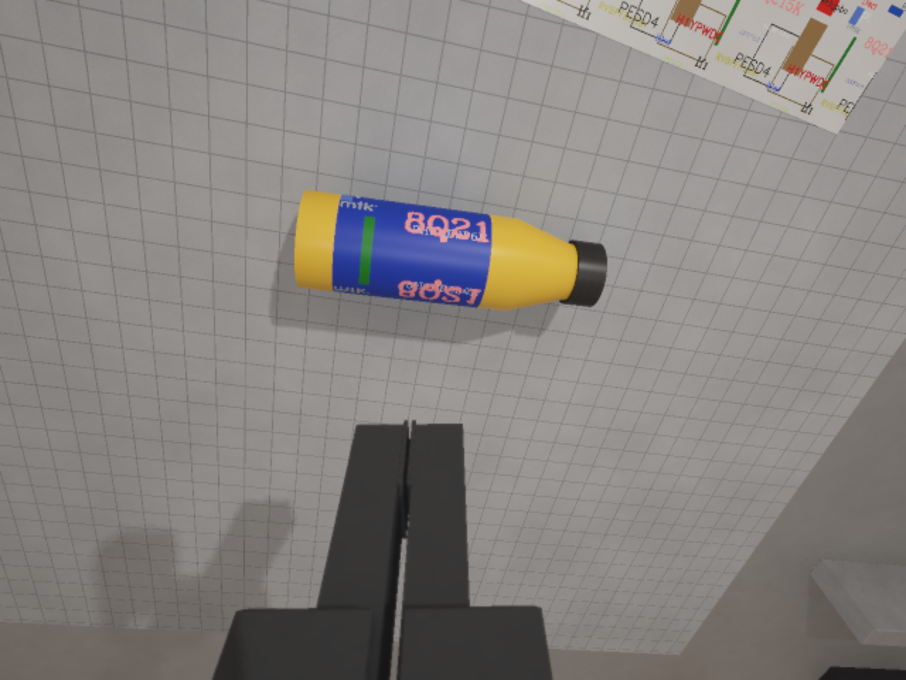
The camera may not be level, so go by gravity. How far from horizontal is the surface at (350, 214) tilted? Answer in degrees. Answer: Approx. 57°.
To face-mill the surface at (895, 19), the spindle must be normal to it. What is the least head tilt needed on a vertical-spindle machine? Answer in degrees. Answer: Approx. 0°.
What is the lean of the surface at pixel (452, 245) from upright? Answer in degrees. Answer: Approx. 55°.
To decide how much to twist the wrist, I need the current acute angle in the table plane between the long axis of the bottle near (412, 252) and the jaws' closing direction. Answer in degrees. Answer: Approx. 9°.
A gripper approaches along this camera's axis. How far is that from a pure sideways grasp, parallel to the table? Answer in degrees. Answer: Approx. 59°.
